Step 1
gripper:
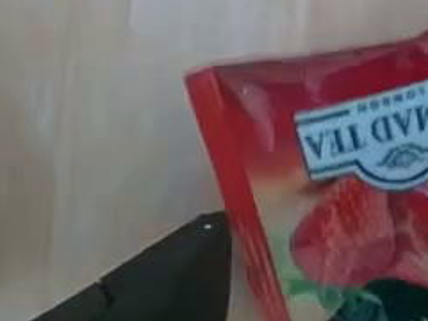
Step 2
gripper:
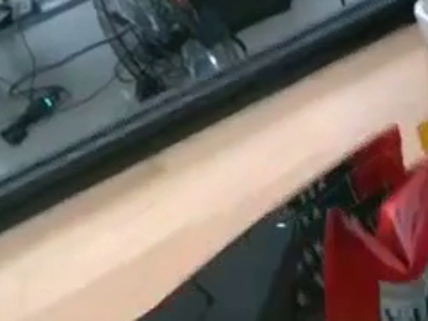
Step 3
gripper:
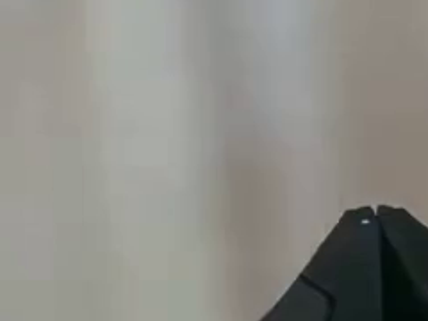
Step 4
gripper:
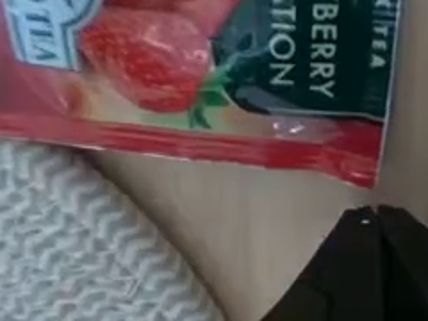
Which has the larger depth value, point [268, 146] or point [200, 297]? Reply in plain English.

Point [200, 297] sits farther back.

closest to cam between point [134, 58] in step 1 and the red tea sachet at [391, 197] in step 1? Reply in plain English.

The red tea sachet at [391, 197] in step 1 is nearer the lens.

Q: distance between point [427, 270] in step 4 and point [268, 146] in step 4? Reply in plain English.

They're about 4.3 cm apart.

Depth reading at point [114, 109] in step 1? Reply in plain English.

Somewhere near 11.7 cm.

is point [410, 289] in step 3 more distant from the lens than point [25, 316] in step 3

no

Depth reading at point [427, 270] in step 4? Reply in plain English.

Maybe 7.4 cm.

